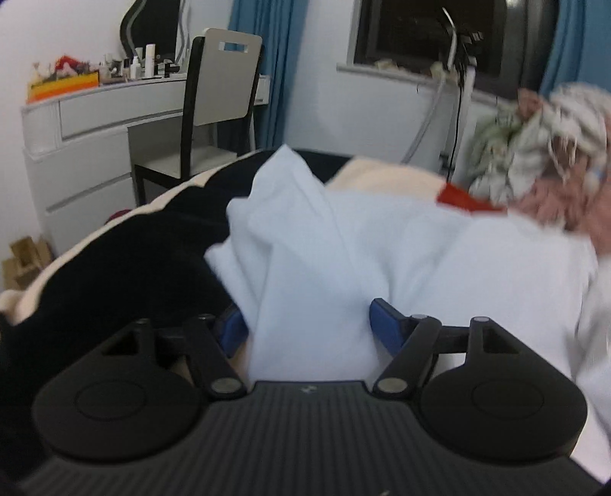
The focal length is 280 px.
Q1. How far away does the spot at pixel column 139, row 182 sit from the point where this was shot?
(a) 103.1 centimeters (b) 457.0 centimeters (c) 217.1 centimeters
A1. a

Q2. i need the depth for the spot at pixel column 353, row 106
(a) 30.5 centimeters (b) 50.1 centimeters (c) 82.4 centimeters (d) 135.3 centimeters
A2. d

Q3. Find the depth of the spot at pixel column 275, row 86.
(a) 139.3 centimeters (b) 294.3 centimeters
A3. a

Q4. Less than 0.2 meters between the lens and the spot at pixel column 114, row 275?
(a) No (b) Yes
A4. b

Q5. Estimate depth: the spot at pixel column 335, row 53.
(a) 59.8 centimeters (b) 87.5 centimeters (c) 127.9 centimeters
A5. c

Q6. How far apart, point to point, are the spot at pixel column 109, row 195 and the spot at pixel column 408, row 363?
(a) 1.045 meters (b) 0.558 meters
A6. a

